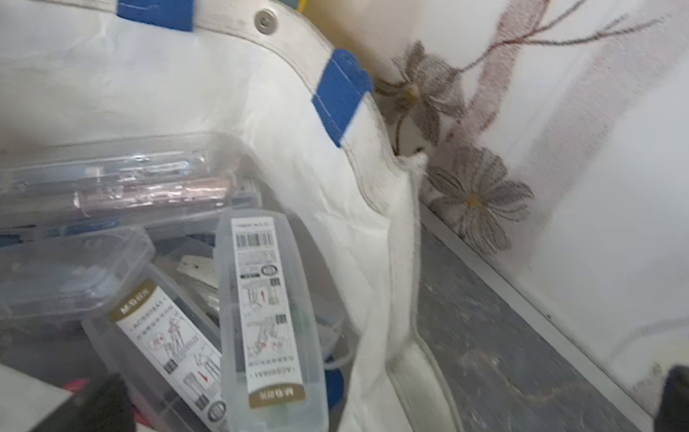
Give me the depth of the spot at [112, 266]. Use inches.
Looks like 11.9 in.
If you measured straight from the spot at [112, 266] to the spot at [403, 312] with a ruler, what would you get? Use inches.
Looks like 6.8 in.
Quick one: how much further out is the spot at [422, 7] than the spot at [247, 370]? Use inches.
Roughly 6.0 in farther from the camera.
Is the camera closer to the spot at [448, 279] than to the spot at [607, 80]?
No.
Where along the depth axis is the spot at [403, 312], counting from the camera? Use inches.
Close to 8.1 in.
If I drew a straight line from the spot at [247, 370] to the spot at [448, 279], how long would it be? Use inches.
About 9.9 in, straight-line.
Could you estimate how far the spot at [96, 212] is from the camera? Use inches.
Looks like 12.6 in.
